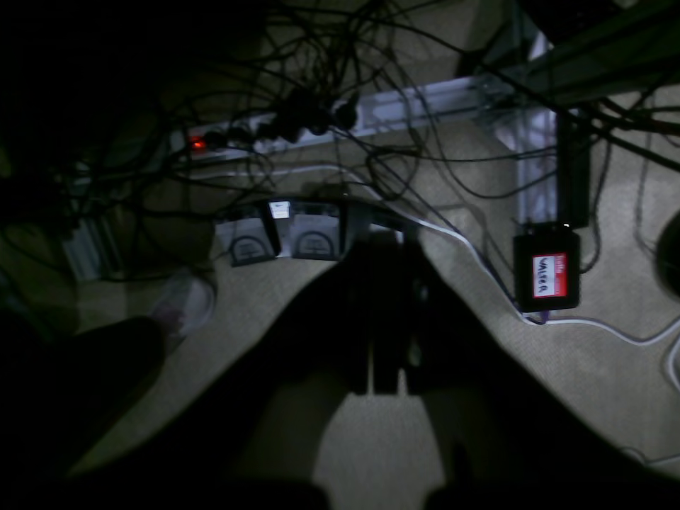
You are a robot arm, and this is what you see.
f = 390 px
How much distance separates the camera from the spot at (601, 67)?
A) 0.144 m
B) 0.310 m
B
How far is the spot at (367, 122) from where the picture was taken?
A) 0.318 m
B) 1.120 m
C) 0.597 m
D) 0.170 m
C
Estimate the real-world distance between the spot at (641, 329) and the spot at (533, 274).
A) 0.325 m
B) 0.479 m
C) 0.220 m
A
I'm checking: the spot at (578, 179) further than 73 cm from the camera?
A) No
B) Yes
A
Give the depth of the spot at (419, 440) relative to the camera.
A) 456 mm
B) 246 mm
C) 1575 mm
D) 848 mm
D
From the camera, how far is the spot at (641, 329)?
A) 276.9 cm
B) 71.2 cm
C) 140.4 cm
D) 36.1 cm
B
